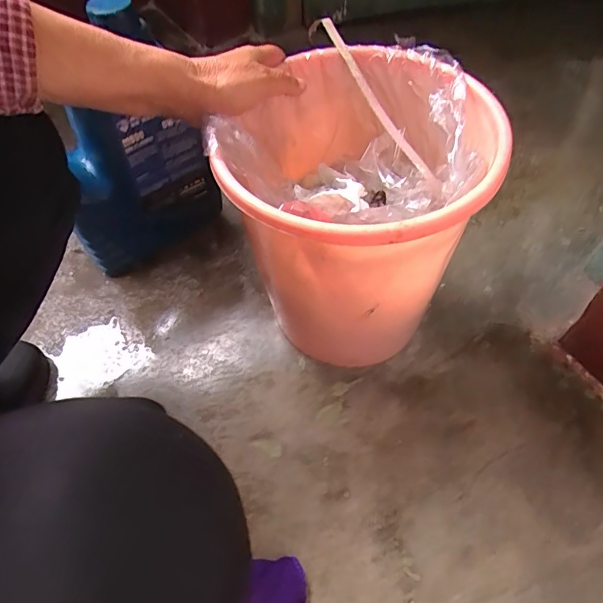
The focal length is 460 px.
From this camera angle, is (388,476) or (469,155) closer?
(469,155)

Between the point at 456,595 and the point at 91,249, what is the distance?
55.2 cm

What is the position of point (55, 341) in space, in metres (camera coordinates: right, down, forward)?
(-0.312, 0.051, 0.583)

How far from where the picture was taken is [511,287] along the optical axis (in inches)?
23.19

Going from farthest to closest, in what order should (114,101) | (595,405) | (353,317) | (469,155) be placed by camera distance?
(595,405)
(353,317)
(469,155)
(114,101)

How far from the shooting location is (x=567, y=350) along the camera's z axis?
0.524m

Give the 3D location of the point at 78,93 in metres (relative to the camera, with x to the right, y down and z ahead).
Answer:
(-0.160, -0.149, 0.330)

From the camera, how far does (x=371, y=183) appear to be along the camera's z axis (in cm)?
45.4

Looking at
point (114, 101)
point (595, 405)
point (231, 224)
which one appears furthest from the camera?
point (231, 224)

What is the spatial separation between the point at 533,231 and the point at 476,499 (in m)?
0.359

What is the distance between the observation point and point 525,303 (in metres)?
0.566

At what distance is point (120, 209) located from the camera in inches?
22.13

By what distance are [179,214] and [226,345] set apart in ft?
0.633

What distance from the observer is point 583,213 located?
65.2 cm

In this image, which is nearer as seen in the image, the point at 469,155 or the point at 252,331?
the point at 469,155

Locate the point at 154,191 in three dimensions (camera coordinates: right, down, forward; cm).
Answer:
(-18.4, -13.7, 57.5)

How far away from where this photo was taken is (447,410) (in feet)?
1.672

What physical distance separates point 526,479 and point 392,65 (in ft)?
1.389

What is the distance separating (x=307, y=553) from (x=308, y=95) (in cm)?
44.8

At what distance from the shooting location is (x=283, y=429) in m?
0.513

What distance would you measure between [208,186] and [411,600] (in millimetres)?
527

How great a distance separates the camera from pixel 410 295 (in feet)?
1.374

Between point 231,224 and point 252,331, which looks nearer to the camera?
point 252,331
